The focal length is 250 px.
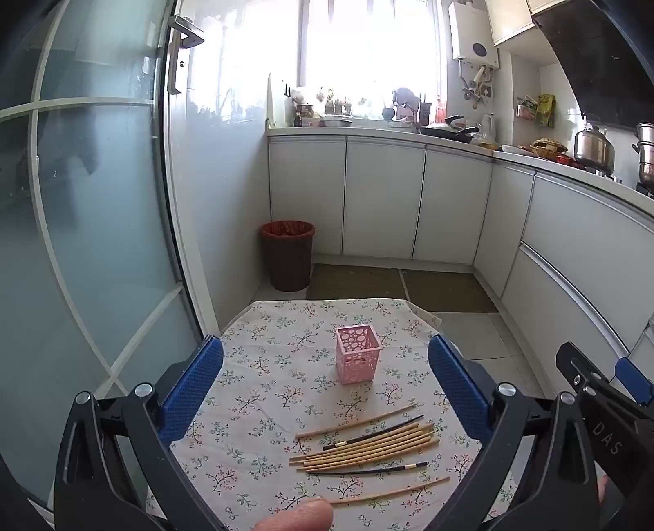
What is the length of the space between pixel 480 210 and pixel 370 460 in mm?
1332

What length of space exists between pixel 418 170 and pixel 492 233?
0.523m

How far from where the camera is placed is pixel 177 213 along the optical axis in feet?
1.364

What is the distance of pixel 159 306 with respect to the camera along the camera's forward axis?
39.6cm

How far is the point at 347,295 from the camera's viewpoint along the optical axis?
1.227 meters

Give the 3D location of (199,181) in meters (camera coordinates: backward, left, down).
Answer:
(-0.644, 0.376, -0.253)

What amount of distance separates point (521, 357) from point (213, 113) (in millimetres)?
1491

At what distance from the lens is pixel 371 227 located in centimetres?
132.9

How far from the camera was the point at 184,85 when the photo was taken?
1.074ft

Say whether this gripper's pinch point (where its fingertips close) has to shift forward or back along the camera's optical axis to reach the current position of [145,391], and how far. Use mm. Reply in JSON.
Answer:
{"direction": "back", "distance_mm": 72}

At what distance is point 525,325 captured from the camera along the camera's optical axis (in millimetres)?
789

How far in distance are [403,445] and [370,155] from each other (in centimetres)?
118.1

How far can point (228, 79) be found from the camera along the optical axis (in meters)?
0.649

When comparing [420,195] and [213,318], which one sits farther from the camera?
[420,195]

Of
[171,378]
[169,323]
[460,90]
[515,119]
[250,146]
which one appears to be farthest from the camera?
[460,90]

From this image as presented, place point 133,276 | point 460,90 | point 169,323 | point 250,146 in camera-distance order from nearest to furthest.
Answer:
1. point 133,276
2. point 169,323
3. point 250,146
4. point 460,90

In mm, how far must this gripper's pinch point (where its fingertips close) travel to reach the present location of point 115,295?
357

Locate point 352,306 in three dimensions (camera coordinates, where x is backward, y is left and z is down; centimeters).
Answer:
(-69.3, -7.2, 10.6)

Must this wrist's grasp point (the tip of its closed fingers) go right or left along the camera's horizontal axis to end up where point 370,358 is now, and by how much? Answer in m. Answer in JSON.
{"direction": "right", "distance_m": 0.083}

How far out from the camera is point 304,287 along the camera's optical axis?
1.284 metres

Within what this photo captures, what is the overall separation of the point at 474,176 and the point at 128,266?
1446 millimetres

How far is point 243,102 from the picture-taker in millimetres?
805

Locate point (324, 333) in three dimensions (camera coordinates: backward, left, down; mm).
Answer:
(-614, 7, 165)

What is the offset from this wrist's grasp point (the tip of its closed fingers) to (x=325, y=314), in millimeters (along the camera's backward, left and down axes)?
(-538, 4, 91)

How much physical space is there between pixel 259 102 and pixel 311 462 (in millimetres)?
1296

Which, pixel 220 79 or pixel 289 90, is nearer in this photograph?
pixel 220 79
